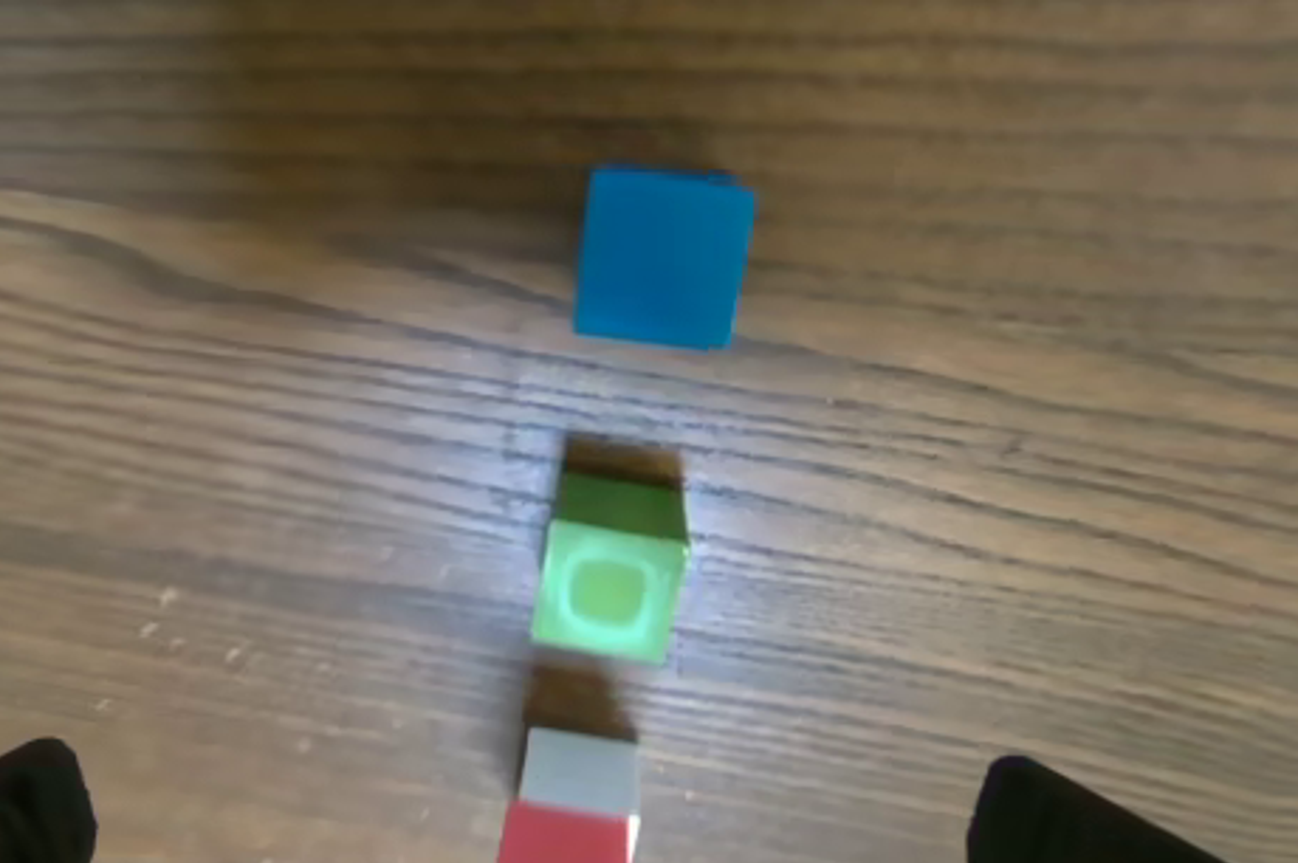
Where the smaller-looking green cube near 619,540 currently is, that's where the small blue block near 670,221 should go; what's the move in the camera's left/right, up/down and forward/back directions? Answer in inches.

left 0.2 inches, down 2.0 inches and forward 0.8 inches

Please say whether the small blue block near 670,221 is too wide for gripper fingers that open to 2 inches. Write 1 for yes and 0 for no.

0

